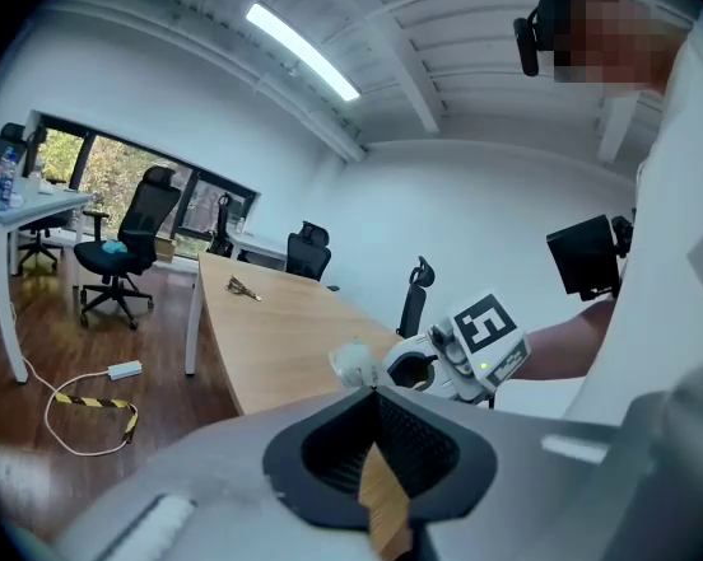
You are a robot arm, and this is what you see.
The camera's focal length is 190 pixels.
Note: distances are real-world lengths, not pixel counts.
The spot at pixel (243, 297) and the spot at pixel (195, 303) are 0.50 m apart.
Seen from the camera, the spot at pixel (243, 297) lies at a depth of 0.62 m.
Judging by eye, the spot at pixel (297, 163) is 2.67 m from the camera.
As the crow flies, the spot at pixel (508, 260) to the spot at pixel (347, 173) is 2.34 m.
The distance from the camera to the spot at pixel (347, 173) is 2.60 m.
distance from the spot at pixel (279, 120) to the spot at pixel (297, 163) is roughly 0.70 m
